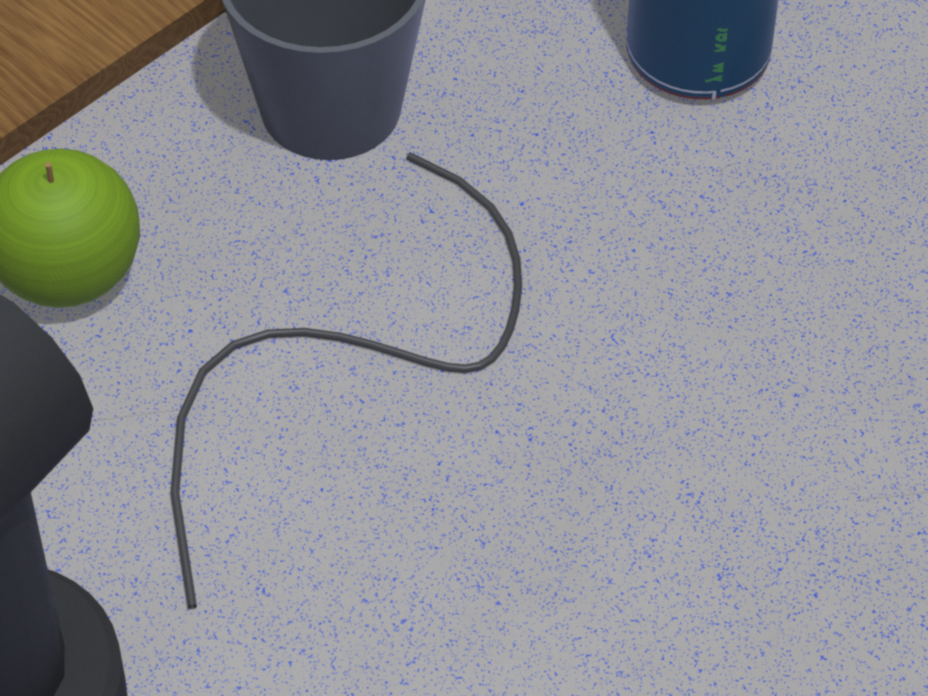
How far does the point at (x=346, y=92) lie from the point of view of this shot? 1.191 m
how far away is the point at (x=32, y=620) from the camera in this shot 0.991 m
What's the camera's distance to the point at (x=35, y=499)? 1.132 m
How much distance lies between the point at (x=346, y=92) and the point at (x=35, y=499), point to point? 0.217 m
Depth reading at the point at (x=103, y=38)? 1.260 m
Measure the point at (x=32, y=620) to the point at (x=103, y=38), straight line. 0.357 m
Give the 3D distance separating the point at (x=13, y=52) and the point at (x=394, y=52). 0.185 m
